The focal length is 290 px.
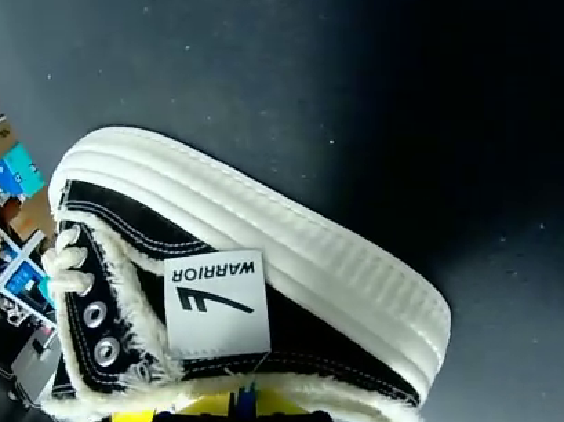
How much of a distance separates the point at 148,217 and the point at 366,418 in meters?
0.13

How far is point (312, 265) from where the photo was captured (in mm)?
100

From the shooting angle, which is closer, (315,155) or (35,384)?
(315,155)

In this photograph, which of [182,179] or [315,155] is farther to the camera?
[182,179]

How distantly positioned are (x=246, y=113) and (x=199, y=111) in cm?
2.2

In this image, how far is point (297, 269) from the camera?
9.9 centimetres

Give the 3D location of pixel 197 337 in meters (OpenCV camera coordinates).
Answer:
(-0.028, 0.041, 0.086)

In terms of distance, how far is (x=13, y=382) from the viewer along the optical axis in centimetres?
183.6

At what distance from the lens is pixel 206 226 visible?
107 mm

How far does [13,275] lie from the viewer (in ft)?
5.99

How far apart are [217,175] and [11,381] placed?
13.298 feet

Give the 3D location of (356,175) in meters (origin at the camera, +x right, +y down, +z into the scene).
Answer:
(0.023, -0.012, 0.089)

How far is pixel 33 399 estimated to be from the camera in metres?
1.86

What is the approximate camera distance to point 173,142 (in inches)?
4.93

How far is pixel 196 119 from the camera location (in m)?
0.11

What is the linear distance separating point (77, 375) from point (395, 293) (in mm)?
120

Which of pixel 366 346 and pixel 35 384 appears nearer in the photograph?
pixel 366 346
